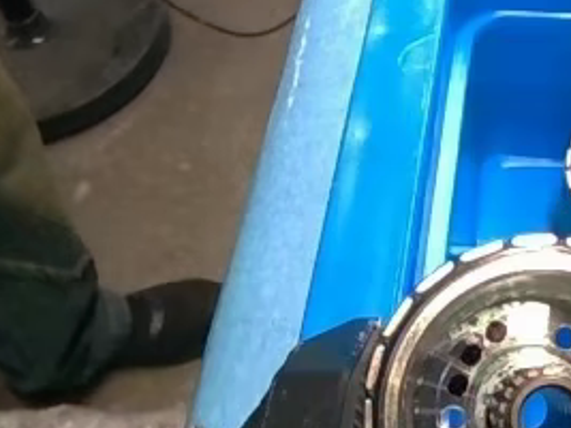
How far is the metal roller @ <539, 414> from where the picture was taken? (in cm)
8.5 centimetres
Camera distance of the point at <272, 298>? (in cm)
19.0 centimetres
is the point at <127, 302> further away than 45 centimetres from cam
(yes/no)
yes
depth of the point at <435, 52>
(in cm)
15.1 centimetres
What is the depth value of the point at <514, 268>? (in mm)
85 millimetres
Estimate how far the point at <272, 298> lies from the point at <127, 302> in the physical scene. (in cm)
91.6 centimetres
